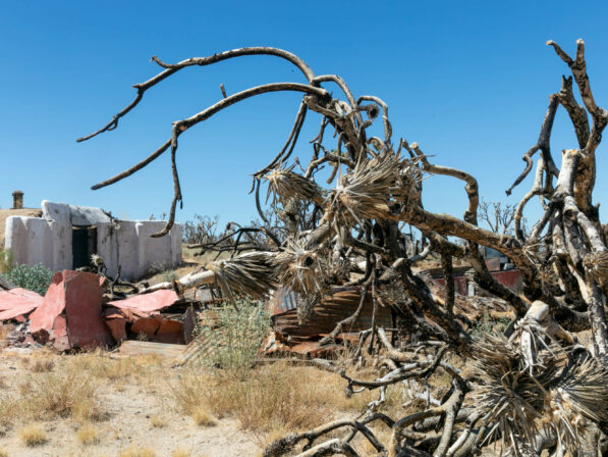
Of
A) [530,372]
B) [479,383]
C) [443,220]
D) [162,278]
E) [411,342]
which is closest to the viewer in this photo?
[530,372]

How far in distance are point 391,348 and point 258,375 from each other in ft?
9.46

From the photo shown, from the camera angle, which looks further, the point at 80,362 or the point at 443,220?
the point at 80,362

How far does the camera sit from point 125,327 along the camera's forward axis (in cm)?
1051

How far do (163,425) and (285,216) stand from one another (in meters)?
4.16

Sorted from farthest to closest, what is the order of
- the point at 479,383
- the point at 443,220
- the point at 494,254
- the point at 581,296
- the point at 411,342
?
the point at 494,254
the point at 411,342
the point at 581,296
the point at 443,220
the point at 479,383

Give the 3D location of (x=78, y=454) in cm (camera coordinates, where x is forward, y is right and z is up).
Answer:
(474, -216, -217)

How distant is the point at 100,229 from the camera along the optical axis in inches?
907

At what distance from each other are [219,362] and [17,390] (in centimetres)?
277

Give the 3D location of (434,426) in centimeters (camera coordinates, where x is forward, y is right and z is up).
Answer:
(303, 81, -123)

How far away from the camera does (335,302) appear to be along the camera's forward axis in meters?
8.09

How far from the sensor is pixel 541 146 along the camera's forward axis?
2894mm

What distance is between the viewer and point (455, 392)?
267 centimetres

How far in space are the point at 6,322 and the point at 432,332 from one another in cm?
1076

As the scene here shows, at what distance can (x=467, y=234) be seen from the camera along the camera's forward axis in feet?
6.61

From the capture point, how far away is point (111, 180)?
180 cm

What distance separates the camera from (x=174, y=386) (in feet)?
23.0

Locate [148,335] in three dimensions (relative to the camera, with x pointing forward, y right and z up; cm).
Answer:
(1058, -335, -229)

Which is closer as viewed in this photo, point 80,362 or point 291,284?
point 291,284

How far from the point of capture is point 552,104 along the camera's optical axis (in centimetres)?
276

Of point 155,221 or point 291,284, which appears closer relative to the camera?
point 291,284

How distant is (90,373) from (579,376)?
759 cm

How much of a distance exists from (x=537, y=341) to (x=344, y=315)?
664 centimetres
